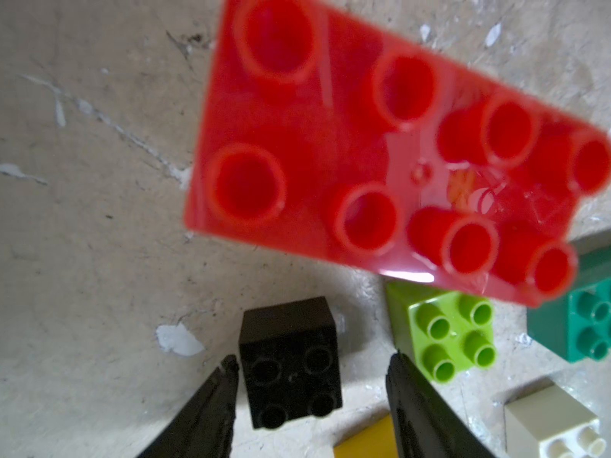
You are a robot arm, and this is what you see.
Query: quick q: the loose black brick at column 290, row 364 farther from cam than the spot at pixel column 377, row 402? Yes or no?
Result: no
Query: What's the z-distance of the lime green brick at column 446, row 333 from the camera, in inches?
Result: Around 3.4 in.
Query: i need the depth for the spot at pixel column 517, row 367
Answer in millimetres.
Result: Roughly 123 mm from the viewpoint.
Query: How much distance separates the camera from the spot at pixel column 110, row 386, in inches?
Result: That's 4.0 in.
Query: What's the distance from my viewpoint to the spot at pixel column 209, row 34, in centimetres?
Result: It's roughly 8.2 cm from the lens.
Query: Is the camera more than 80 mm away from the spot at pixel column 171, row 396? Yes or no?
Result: yes
